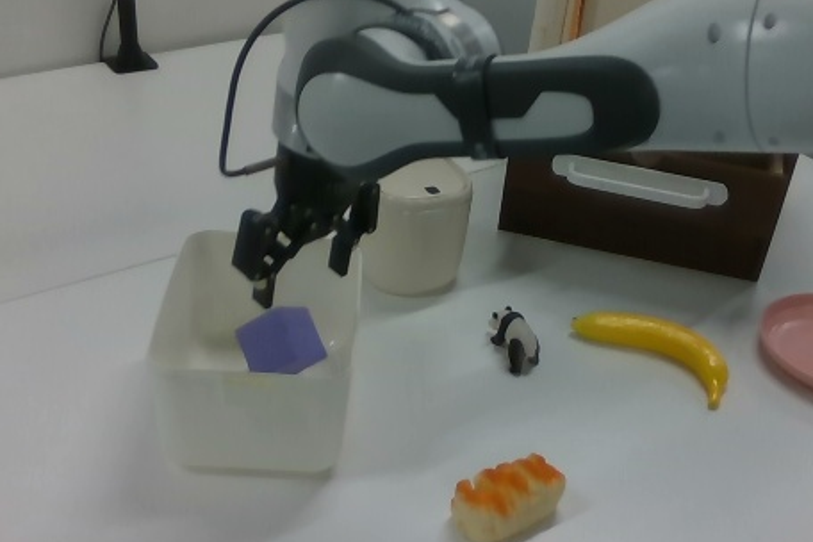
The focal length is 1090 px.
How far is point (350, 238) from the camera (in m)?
1.006
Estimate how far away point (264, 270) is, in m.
0.949
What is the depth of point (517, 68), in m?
0.666
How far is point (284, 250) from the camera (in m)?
0.945
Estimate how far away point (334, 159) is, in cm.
74.2
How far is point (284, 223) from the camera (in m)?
0.929
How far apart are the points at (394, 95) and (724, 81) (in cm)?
20.6
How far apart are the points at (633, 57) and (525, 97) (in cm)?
6.9
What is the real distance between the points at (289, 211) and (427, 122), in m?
0.257
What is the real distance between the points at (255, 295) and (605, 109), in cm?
43.3
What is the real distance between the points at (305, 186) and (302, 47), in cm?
12.6
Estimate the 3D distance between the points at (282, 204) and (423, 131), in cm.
25.3
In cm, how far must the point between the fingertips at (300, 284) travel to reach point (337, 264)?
4.4
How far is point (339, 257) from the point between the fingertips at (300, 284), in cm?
4.6
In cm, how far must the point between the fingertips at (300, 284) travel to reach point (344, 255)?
5.0
